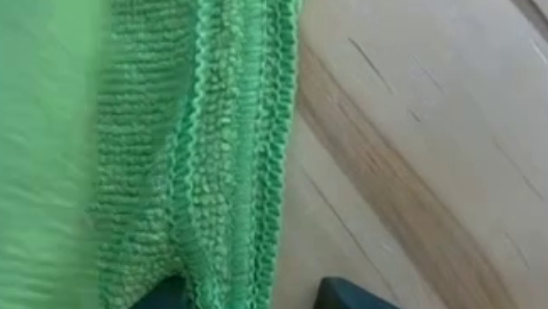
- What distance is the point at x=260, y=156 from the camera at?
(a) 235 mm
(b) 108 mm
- (b) 108 mm
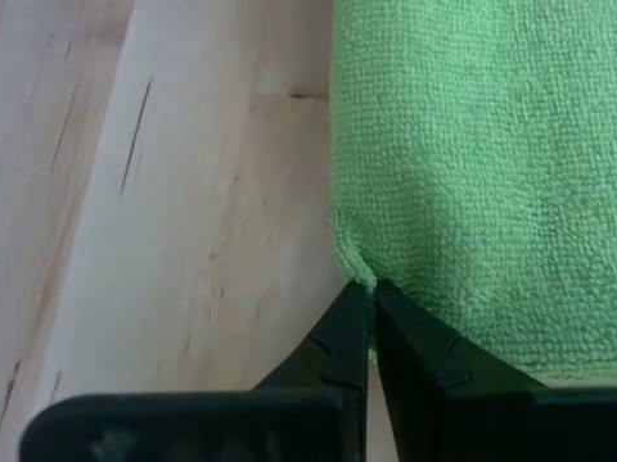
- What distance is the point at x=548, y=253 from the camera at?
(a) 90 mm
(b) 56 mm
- (a) 90 mm
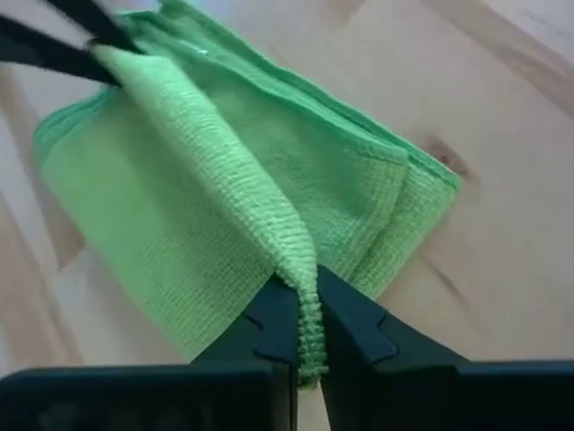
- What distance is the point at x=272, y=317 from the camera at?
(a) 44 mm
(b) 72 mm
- (b) 72 mm
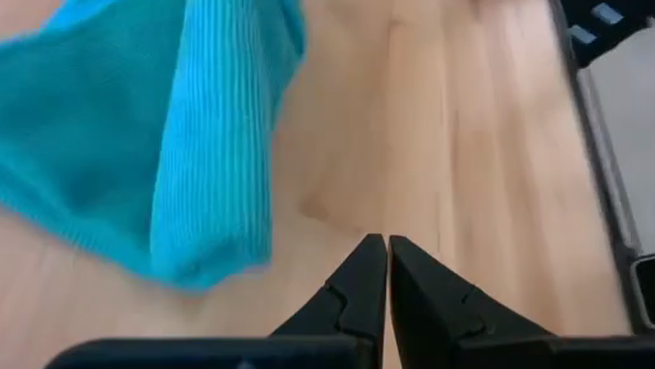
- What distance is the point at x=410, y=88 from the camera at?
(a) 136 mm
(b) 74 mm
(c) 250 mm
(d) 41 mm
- (c) 250 mm
